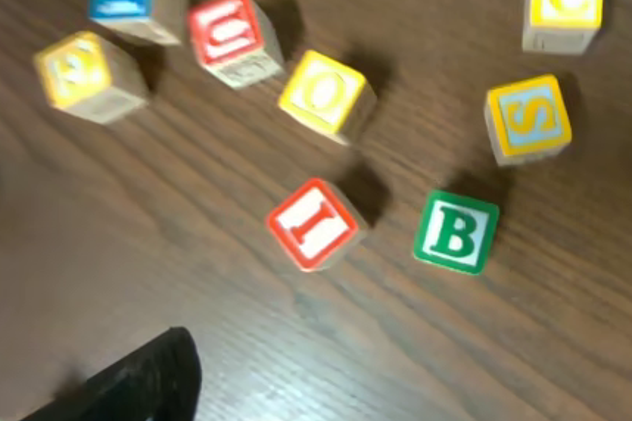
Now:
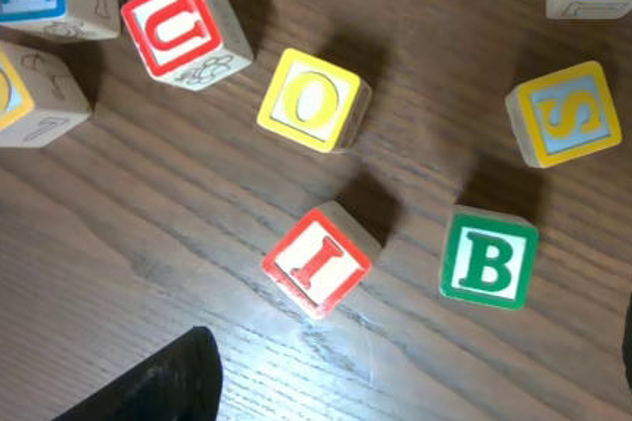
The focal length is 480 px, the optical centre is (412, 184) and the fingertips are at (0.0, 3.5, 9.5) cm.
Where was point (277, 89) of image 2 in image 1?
[298, 81]
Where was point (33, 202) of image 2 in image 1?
[86, 168]
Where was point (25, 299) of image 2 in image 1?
[64, 253]
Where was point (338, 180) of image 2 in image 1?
[339, 168]
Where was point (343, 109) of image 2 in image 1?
[349, 101]
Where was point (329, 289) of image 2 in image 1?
[319, 246]
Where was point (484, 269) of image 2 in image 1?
[452, 238]
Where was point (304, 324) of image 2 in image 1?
[295, 292]
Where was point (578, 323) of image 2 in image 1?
[537, 310]
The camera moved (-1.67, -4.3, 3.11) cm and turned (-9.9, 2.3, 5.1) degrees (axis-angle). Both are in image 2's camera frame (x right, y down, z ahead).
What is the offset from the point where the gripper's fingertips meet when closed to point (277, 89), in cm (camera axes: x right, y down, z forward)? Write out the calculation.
Match in image 1: (298, 81)
Lens distortion: small
With the camera's turn undone = (298, 81) rotated by (9.9, -2.3, -5.1) degrees = (258, 1)
Shift in y = 1 − 89 = -88 px
Pixels from centre = 1 − 184 = -183 px
Depth = (focal length × move down − pixels from centre × move ahead) / shift = (480 × (-4.3) − (-183) × 3.11) / (-88) = (-2064 − (-569.13)) / (-88) = -1494.87 / (-88) = 17.0 cm
Right of the camera = (x − centre x) × depth / focal length = (277 − 412) × 17.0 / 480 = -4.8 cm
Down from the camera = (y − centre y) × depth / focal length = (89 − 184) × 17.0 / 480 = -3.4 cm
Offset = (right, down, depth) − fingertips = (-4.8, -3.4, 17.0) − (0.0, 3.5, 9.5) = (-4.8, -6.9, 7.5) cm
Between the fingers? no
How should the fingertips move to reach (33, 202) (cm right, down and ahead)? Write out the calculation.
Match in image 1: (86, 168)
Lens distortion: small
With the camera's turn undone = (86, 168) rotated by (9.9, -2.3, -5.1) degrees = (48, 114)
Shift in y = 114 − 202 = -88 px
Pixels from centre = 114 − 184 = -70 px
Depth = (focal length × move down − pixels from centre × move ahead) / shift = (480 × (-4.3) − (-70) × 3.11) / (-88) = (-2064 − (-217.7)) / (-88) = -1846.3 / (-88) = 21.0 cm
Right of the camera ≈ -16.8 cm
Down from the camera ≈ 0.8 cm
Offset = (right, down, depth) − fingertips = (-16.8, 0.8, 21.0) − (0.0, 3.5, 9.5) = (-16.8, -2.7, 11.5) cm
Between the fingers? no
